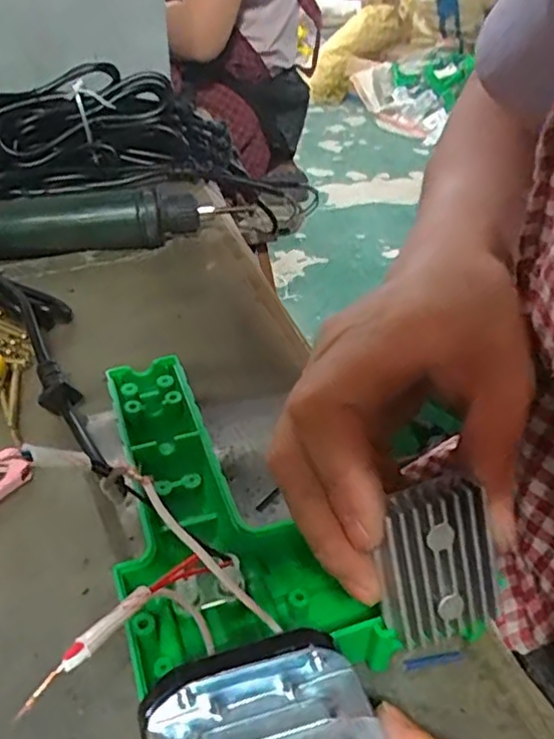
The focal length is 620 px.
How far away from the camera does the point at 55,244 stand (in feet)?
1.448

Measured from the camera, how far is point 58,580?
0.730 ft

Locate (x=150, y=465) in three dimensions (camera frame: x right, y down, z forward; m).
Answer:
(-0.051, 0.038, 0.240)

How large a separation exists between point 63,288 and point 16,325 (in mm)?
48

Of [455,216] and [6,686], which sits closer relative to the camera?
[6,686]

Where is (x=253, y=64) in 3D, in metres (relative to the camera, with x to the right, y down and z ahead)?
(-0.044, -0.506, 1.069)

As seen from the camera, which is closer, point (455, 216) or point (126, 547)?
point (126, 547)

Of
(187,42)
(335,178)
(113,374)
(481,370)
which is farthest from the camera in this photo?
(335,178)

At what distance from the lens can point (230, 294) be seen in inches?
15.87

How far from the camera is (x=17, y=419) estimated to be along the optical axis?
0.287 m

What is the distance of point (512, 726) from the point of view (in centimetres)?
18.8

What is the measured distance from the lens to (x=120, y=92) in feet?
1.849

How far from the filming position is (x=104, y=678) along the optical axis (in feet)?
0.630

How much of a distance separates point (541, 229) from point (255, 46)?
0.940m

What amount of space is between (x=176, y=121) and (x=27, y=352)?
33.3 centimetres

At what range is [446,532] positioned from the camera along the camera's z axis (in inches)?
6.85

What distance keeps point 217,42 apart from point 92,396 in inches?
32.93

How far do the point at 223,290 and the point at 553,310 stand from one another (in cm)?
24.2

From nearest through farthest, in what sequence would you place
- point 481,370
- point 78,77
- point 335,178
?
point 481,370
point 78,77
point 335,178

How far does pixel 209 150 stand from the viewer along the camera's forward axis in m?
0.636

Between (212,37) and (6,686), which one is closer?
(6,686)

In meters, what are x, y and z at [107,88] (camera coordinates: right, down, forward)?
(-0.154, -0.251, 0.561)

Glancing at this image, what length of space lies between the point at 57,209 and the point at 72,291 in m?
0.077
